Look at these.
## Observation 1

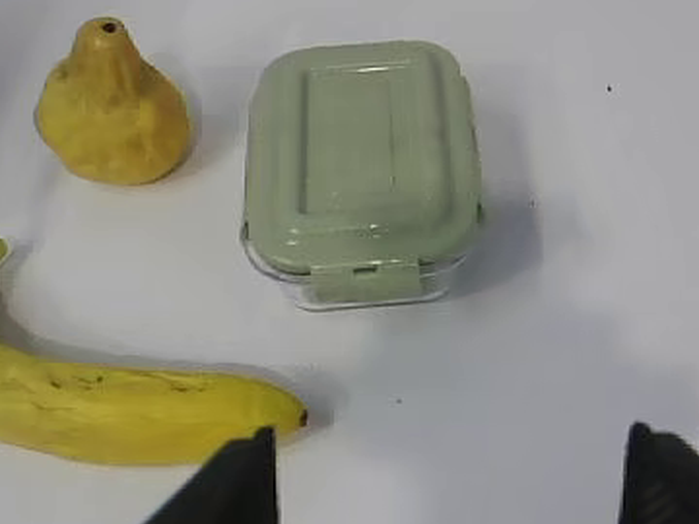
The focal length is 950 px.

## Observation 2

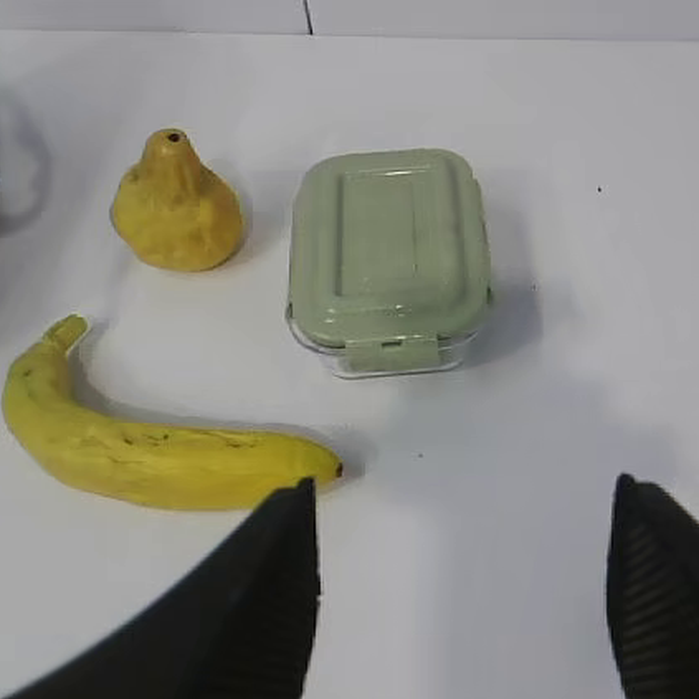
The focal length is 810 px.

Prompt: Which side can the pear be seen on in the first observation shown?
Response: left

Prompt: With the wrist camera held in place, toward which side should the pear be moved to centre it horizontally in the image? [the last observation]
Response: right

